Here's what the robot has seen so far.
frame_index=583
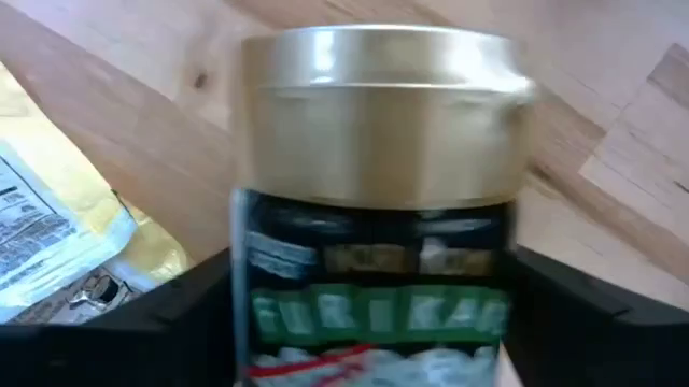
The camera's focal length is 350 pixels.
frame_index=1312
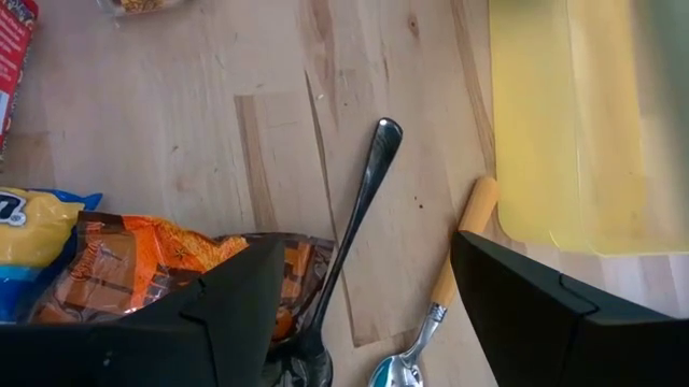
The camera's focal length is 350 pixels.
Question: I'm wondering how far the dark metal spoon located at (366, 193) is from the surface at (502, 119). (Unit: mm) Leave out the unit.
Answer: 121

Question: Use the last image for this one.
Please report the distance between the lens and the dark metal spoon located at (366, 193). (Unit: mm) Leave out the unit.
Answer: 213

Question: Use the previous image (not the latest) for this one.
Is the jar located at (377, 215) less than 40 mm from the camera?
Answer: no

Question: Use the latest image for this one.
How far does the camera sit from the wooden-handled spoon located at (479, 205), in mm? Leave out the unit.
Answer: 236

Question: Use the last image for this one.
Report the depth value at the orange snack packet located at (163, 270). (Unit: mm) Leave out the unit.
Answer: 159

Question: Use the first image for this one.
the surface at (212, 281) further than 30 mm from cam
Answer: yes

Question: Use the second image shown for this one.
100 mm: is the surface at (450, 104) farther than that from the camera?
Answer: yes

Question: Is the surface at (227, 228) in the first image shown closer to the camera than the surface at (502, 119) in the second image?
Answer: yes

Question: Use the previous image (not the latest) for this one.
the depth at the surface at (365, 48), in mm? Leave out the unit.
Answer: 56

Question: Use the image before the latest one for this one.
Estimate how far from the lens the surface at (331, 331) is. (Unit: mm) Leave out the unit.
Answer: 62

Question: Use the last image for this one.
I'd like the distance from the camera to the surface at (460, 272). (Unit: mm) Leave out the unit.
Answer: 113

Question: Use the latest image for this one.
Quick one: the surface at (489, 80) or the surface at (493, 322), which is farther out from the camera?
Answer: surface at (489, 80)

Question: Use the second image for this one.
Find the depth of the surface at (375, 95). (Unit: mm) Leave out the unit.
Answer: 227

